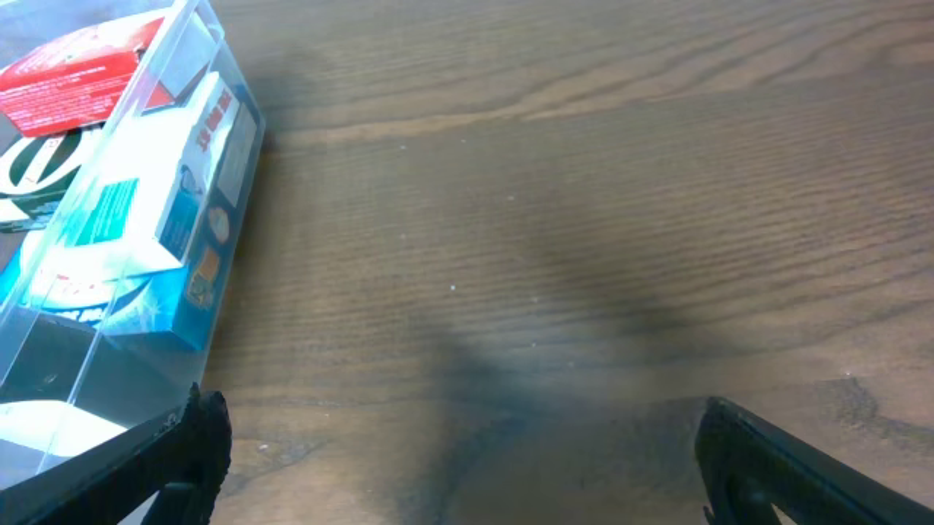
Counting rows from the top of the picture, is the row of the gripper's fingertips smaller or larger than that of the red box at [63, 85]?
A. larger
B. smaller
A

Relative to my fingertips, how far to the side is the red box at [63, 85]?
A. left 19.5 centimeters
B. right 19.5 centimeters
A

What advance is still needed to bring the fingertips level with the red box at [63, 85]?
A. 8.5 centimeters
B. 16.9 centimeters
B

